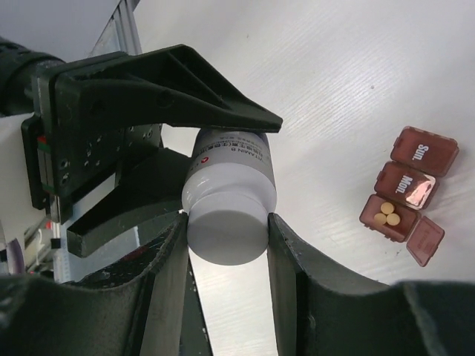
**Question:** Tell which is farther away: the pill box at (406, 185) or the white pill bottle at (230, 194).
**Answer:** The pill box

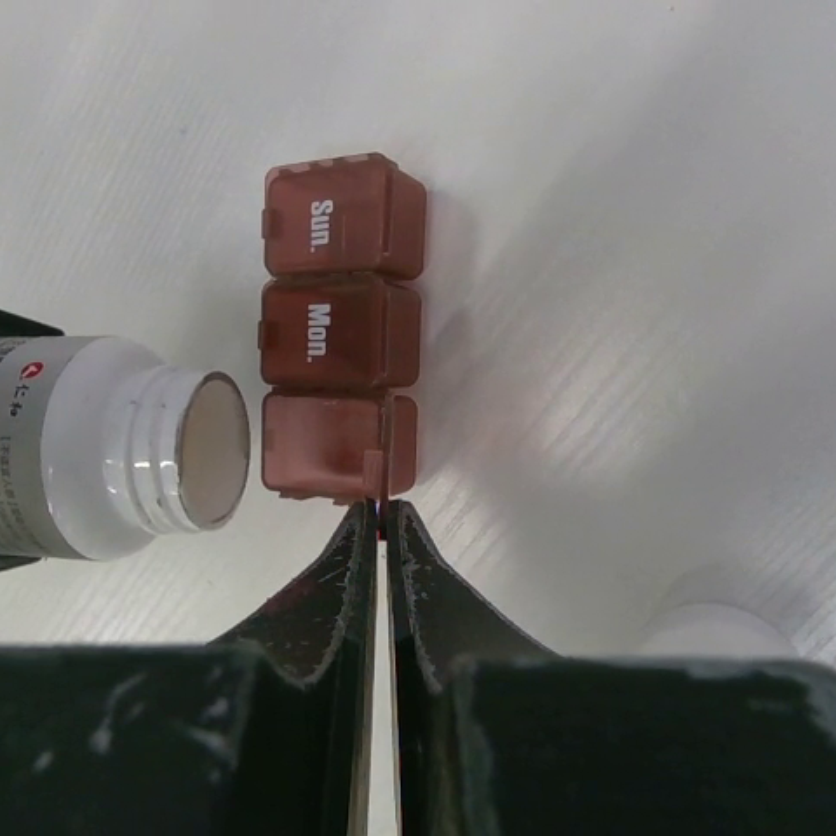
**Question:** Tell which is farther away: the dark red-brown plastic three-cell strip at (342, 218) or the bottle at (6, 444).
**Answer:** The dark red-brown plastic three-cell strip

